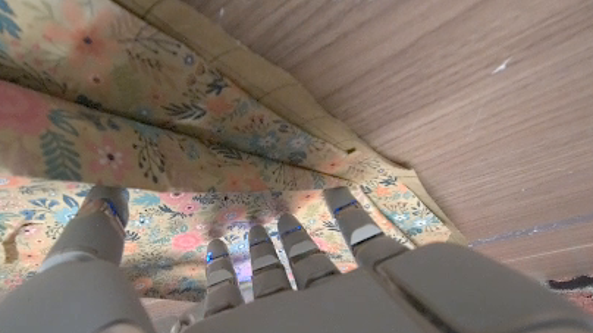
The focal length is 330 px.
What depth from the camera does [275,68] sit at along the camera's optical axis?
0.384 ft

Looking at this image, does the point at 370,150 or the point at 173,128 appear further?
the point at 370,150

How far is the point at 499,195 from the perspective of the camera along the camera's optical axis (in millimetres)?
236

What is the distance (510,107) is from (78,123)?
16.7 centimetres

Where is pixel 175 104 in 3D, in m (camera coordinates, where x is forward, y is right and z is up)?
(0.108, -0.041, 0.019)

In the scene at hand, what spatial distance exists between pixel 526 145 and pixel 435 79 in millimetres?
80

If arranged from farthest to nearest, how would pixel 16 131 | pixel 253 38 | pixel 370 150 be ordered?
pixel 370 150
pixel 253 38
pixel 16 131

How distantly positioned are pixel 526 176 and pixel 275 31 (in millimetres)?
180

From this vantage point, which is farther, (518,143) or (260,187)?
(518,143)

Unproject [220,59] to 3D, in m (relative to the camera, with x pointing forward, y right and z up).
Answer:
(0.106, -0.025, 0.031)

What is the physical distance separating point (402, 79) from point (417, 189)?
0.09m

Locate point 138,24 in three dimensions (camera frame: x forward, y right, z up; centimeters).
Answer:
(8.6, -4.3, 3.6)

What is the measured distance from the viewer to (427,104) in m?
0.15

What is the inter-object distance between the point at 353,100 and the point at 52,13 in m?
0.10

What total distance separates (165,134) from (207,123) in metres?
0.02

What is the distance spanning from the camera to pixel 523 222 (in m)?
0.28

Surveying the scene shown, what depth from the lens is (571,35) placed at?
137 millimetres

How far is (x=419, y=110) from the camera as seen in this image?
15.3cm

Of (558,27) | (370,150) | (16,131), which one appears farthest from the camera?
(370,150)

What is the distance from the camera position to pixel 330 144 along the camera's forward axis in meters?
0.15

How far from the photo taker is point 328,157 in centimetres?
15.7

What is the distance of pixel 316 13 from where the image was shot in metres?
0.11
